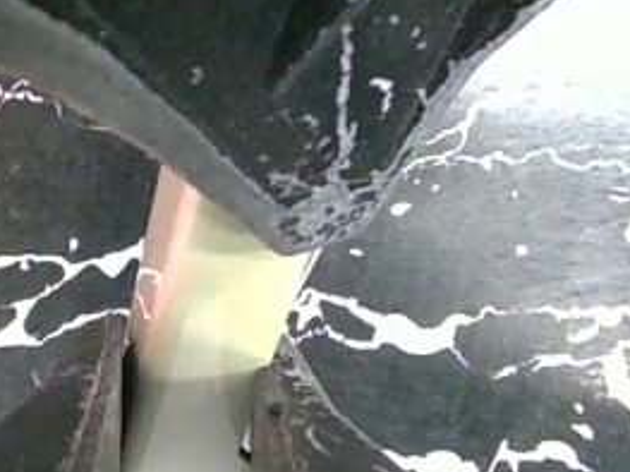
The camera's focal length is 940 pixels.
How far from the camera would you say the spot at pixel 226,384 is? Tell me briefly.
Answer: Roughly 12.6 centimeters.
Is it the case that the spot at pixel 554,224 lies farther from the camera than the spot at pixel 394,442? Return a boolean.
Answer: true
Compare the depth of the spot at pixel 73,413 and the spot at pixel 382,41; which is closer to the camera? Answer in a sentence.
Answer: The closer one is the spot at pixel 382,41.
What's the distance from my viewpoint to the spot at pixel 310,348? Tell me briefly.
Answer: About 24.0 centimeters.
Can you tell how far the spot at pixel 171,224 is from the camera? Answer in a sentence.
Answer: It's 11.2 centimeters away.
